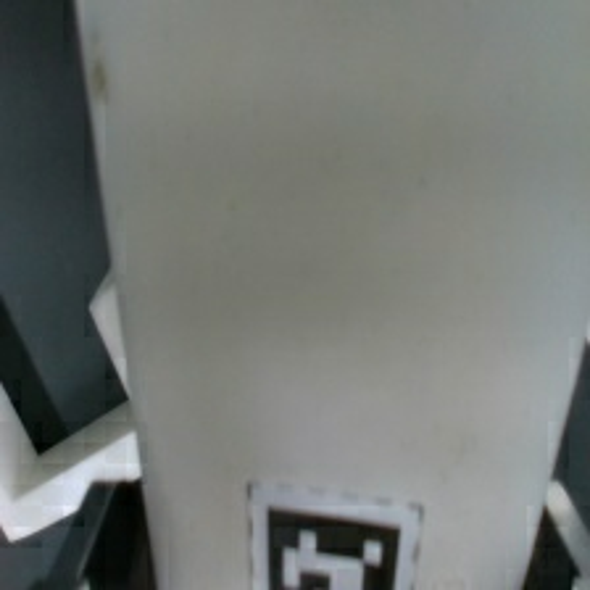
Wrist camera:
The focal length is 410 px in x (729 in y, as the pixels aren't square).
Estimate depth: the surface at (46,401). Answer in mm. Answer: 317 millimetres
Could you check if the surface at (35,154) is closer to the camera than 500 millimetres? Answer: Yes
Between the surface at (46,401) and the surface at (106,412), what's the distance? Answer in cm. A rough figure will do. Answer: 5 centimetres
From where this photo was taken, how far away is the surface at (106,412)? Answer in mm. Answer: 312 millimetres
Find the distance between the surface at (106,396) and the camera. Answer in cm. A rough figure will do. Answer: 31 centimetres
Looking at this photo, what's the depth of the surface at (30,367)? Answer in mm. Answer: 310 millimetres
